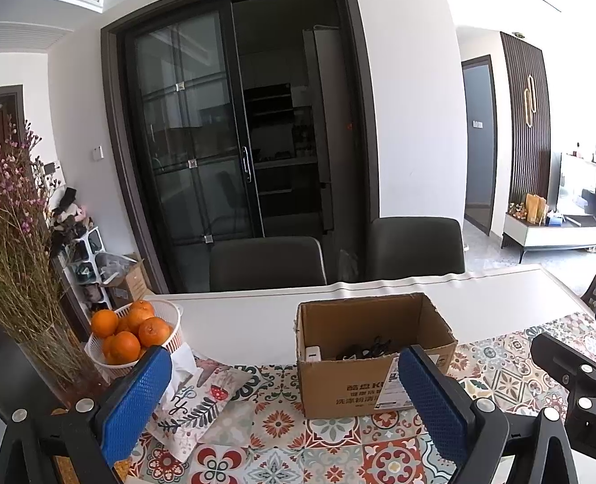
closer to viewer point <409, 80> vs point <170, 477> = point <170, 477>
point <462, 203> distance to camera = 1.6 metres
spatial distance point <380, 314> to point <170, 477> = 0.5 metres
